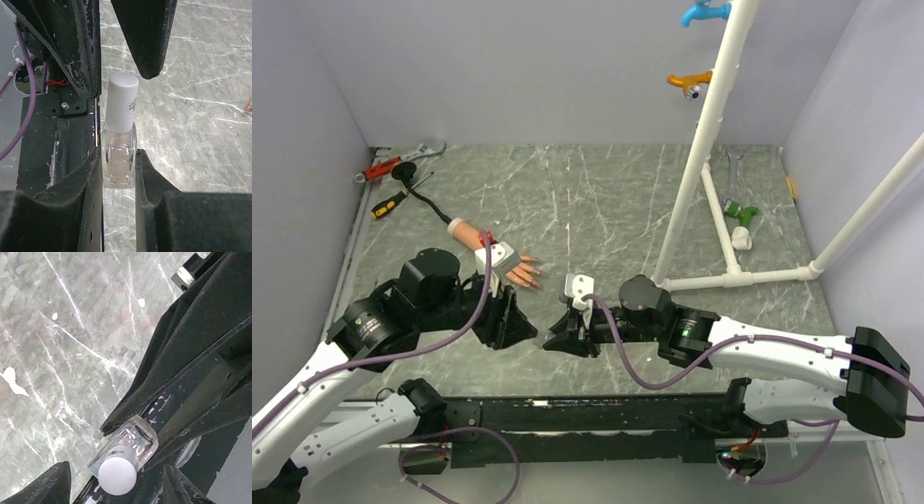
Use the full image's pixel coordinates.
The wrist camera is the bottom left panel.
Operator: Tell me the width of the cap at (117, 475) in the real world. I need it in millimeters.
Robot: 15
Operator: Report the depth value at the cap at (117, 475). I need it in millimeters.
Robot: 144
